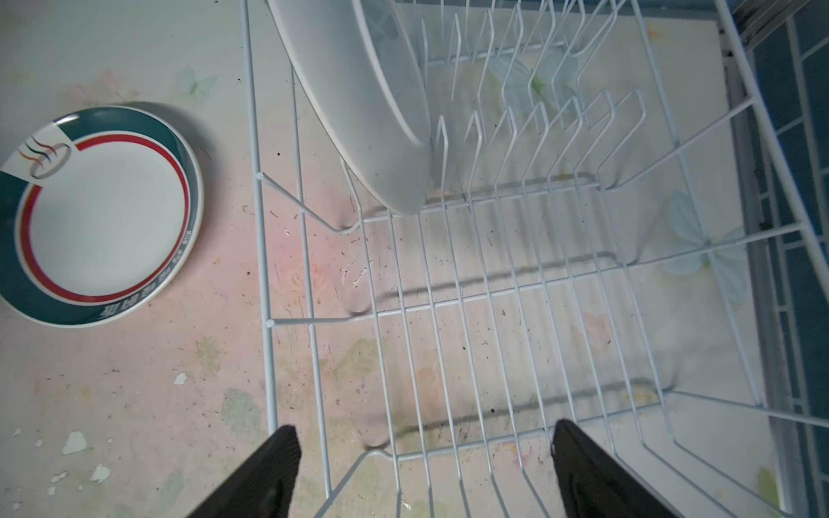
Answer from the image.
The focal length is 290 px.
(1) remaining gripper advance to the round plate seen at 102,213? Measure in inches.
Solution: 9.1 inches.
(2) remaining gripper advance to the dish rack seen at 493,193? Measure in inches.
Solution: 9.4 inches.
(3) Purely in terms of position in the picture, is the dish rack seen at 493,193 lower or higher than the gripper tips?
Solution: Higher.
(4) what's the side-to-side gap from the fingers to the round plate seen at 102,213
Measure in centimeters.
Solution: Left: 33.3 centimeters.
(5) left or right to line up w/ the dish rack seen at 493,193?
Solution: Right.
